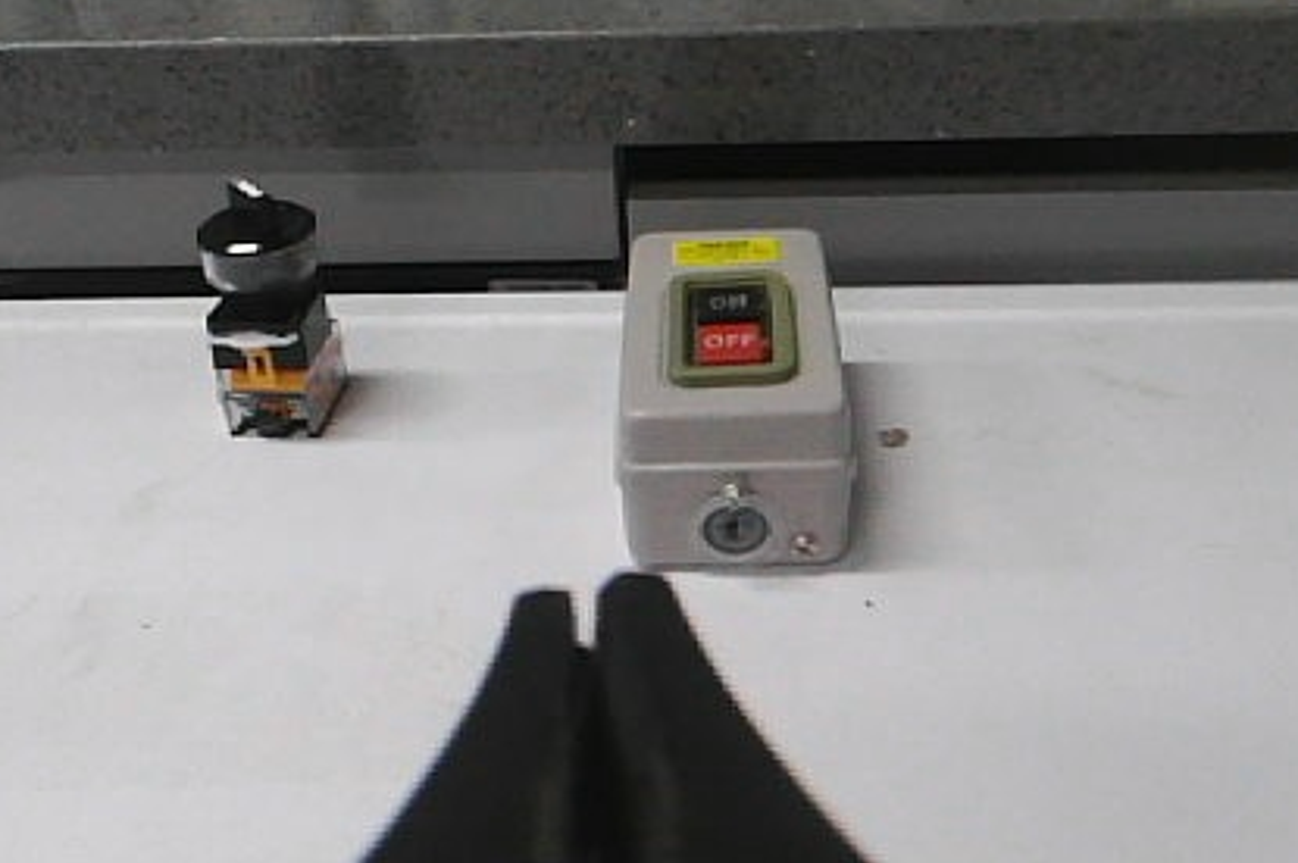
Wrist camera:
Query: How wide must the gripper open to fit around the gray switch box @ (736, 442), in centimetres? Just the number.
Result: 5.5
